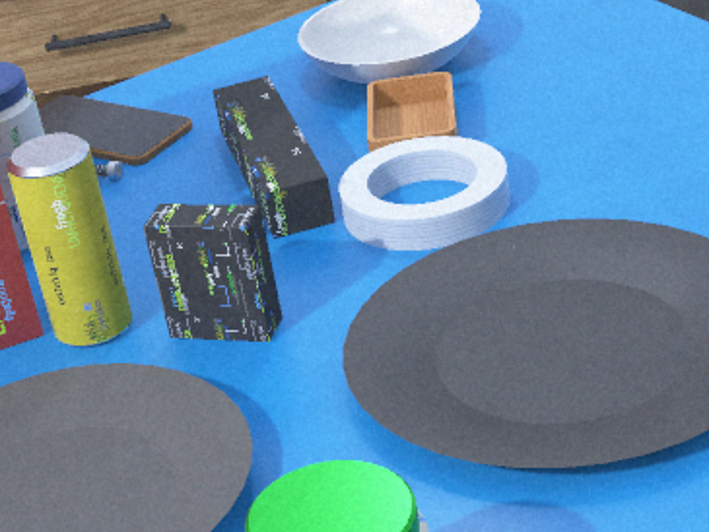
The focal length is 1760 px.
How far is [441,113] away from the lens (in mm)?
1336

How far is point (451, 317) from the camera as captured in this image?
3.586ft

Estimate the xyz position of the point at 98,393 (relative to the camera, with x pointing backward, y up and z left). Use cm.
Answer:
(-106.6, -7.8, 15.7)

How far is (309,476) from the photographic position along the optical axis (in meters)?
0.831

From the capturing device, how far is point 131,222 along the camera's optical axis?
4.169ft

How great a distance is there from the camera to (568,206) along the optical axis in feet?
3.926

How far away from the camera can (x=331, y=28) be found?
145.4cm

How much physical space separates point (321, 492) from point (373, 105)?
55.5 cm

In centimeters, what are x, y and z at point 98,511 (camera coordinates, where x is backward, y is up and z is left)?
(-97.8, -13.8, 14.4)

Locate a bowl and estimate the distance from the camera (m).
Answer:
[389, 32], 1.464 m

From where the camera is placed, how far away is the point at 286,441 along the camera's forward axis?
101.6 centimetres

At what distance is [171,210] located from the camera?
1.096 metres
